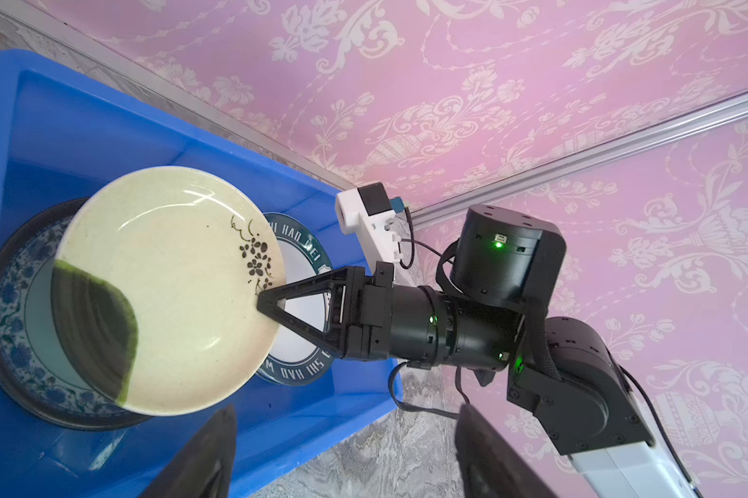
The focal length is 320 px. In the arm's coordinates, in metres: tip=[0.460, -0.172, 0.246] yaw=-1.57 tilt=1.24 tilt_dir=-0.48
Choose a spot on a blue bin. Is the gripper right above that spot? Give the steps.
Blue bin: at (7, 472)
Where the gripper would land: (61, 435)
Error right in the picture ≈ -0.020 m
Error up in the picture ≈ -0.017 m
Picture right, in the arm's axes = (cos(yaw), sin(yaw)) = (cos(-1.57), sin(-1.57)) = (0.001, -1.000)
Picture up, in the arm's axes = (-sin(yaw), cos(yaw)) = (1.000, 0.001)
Move = error right × picture right + error up × picture up = -0.020 × (0.001, -1.000) + (-0.017) × (1.000, 0.001) = (-0.017, 0.020) m
Goal = tip + move = (0.460, -0.172) + (-0.017, 0.020) = (0.443, -0.152) m
Distance to move = √((-0.017)² + 0.020²) = 0.026 m
Lined up (within 0.02 m)? 0.026 ≥ 0.02, so no
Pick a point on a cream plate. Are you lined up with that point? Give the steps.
Cream plate: at (169, 257)
Where the gripper would land: (61, 435)
Error right in the picture ≈ 0.004 m
Error up in the picture ≈ 0.101 m
Picture right, in the arm's axes = (cos(yaw), sin(yaw)) = (cos(-1.57), sin(-1.57)) = (0.001, -1.000)
Picture up, in the arm's axes = (-sin(yaw), cos(yaw)) = (1.000, 0.001)
Move = error right × picture right + error up × picture up = 0.004 × (0.001, -1.000) + 0.101 × (1.000, 0.001) = (0.101, -0.004) m
Goal = tip + move = (0.460, -0.172) + (0.101, -0.004) = (0.561, -0.176) m
Distance to move = √(0.101² + (-0.004)²) = 0.101 m
Lined up (within 0.02 m)? 0.101 ≥ 0.02, so no
